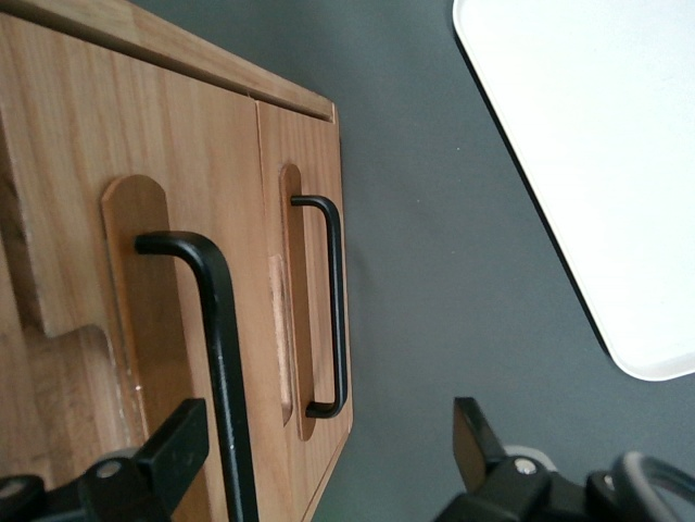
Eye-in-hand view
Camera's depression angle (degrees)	69
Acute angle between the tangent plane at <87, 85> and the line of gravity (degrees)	2
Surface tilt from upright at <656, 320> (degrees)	89
